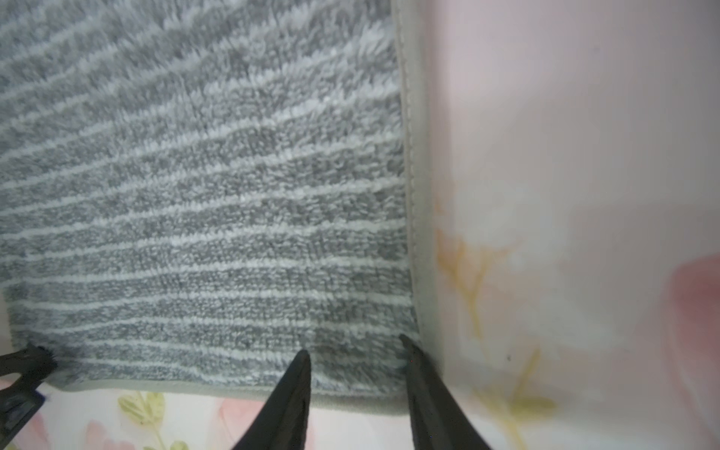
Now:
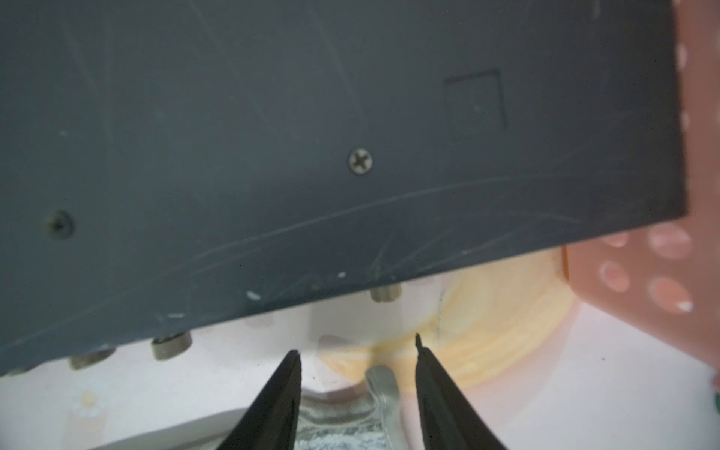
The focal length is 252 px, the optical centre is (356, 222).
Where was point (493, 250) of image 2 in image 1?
out of view
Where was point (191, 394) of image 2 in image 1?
out of view
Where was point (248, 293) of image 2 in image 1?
out of view
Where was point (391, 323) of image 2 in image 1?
out of view
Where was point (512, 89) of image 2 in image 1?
out of view
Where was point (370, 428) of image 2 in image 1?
out of view
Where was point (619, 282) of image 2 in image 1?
out of view
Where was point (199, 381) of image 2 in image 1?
out of view
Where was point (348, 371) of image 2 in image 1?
out of view
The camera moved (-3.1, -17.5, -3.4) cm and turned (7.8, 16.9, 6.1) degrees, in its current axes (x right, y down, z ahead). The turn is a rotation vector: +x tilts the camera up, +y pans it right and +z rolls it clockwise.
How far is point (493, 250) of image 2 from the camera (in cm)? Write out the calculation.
Same point in image 1: out of view, so can't triangulate
Depth ~ 6.2 cm
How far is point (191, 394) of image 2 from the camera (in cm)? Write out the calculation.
Same point in image 1: out of view, so can't triangulate
Depth ~ 10.9 cm
